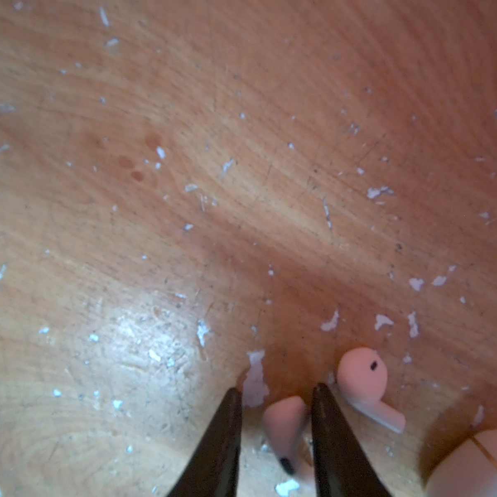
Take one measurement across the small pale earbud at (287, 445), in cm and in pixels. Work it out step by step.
Real size ≈ 2.6 cm
Opposite edges: (284, 399), (290, 475)
Apparent size = √((290 − 284)² + (475 − 399)²) = 76 px
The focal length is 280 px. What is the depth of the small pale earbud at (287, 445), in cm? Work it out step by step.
Depth = focal length × real size / apparent size = 280 × 2.6 / 76 = 9.6 cm
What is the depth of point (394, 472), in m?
0.103
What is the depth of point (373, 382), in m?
0.089
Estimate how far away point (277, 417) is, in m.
0.096
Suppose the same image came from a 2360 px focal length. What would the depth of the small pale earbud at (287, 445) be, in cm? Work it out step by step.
Depth = focal length × real size / apparent size = 2360 × 2.6 / 76 = 80.7 cm
